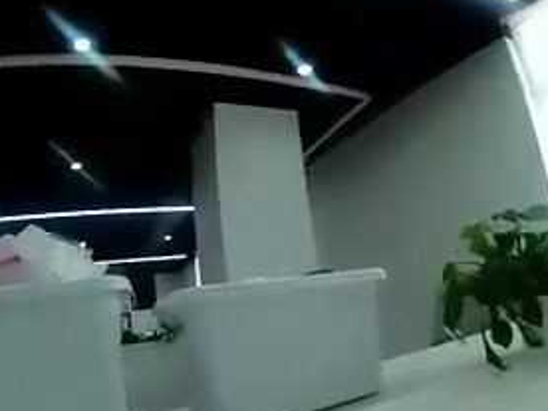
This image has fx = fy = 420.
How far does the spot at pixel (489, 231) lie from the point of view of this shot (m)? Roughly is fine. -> The estimated depth of the spot at pixel (489, 231) from the camera is 0.8 m.
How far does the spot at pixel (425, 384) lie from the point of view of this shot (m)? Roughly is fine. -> The estimated depth of the spot at pixel (425, 384) from the camera is 0.7 m.
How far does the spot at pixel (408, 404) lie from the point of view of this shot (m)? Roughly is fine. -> The estimated depth of the spot at pixel (408, 404) from the camera is 0.6 m.
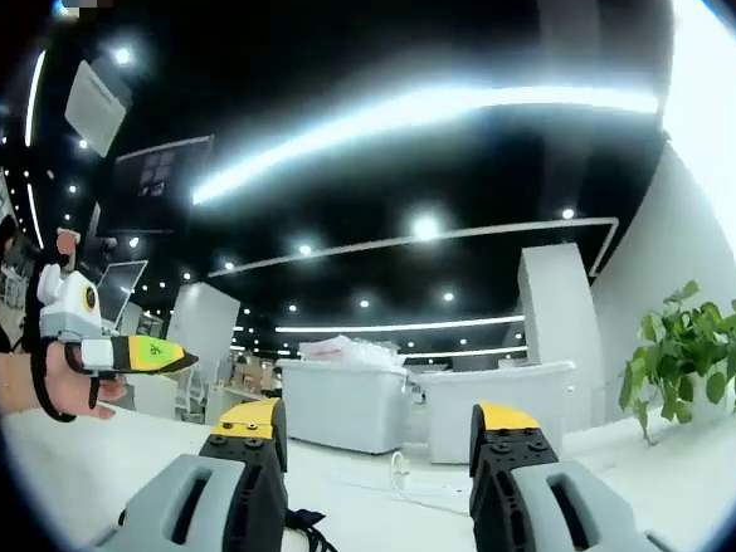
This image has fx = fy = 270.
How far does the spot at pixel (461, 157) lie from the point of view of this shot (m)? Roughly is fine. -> The estimated depth of the spot at pixel (461, 157) from the camera is 2.2 m.
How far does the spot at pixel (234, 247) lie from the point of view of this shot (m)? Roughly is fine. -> The estimated depth of the spot at pixel (234, 247) from the camera is 3.9 m.
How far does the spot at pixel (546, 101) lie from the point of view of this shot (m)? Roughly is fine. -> The estimated depth of the spot at pixel (546, 101) from the camera is 1.2 m.
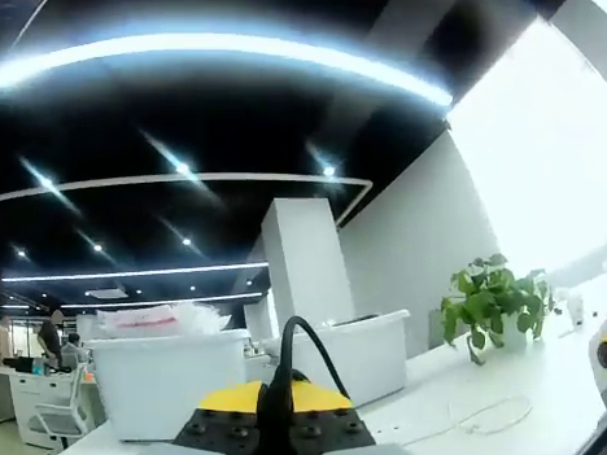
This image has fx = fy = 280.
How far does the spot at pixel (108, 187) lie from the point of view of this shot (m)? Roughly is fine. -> The estimated depth of the spot at pixel (108, 187) from the camera is 2.7 m.
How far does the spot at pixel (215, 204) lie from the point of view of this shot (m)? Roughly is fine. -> The estimated depth of the spot at pixel (215, 204) from the camera is 3.6 m.
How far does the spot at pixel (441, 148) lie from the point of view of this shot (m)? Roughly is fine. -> The estimated depth of the spot at pixel (441, 148) from the camera is 2.7 m.
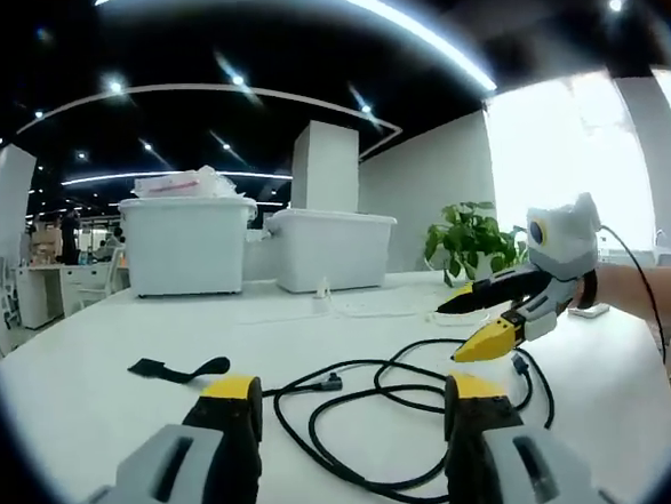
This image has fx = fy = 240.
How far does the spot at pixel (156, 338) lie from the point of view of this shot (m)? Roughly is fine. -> The estimated depth of the spot at pixel (156, 338) from the camera is 0.3 m.
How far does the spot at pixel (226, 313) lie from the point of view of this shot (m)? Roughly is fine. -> The estimated depth of the spot at pixel (226, 313) from the camera is 0.5 m.
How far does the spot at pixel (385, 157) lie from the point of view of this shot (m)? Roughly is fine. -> The estimated depth of the spot at pixel (385, 157) from the camera is 3.8 m.
